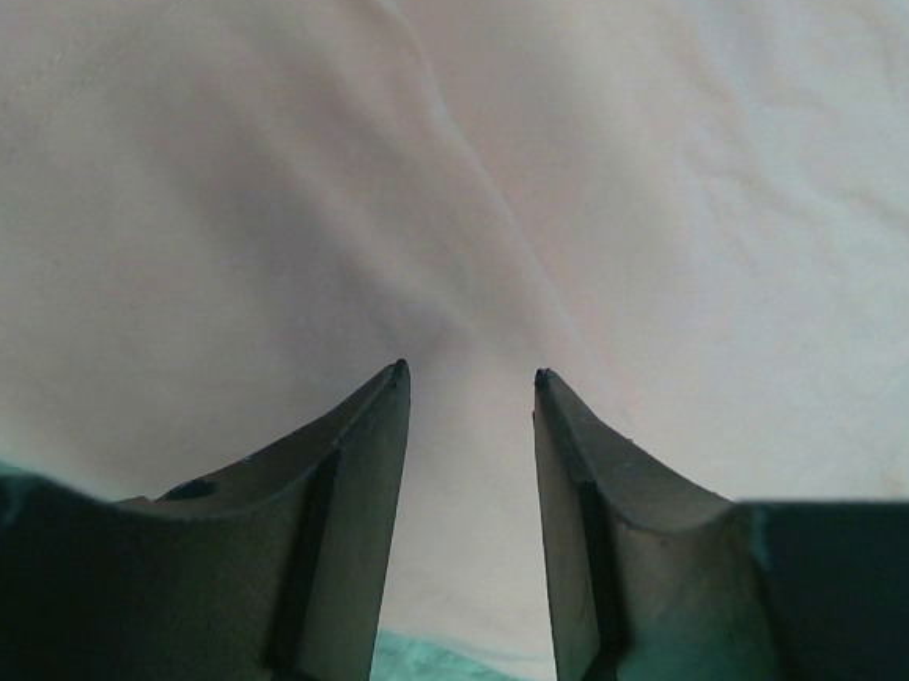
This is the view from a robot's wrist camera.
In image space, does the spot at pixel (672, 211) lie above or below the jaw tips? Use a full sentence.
In the 2D image, the spot at pixel (672, 211) is above the jaw tips.
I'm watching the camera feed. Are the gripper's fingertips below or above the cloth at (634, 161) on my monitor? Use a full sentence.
In the photo, the gripper's fingertips are below the cloth at (634, 161).
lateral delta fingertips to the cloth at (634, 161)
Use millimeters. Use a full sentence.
The arm's lateral step to align the jaws with the cloth at (634, 161) is 52 mm to the right.
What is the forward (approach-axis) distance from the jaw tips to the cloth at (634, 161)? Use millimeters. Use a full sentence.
The cloth at (634, 161) lies ahead of the gripper tips, along the gripper axis, by 89 mm.
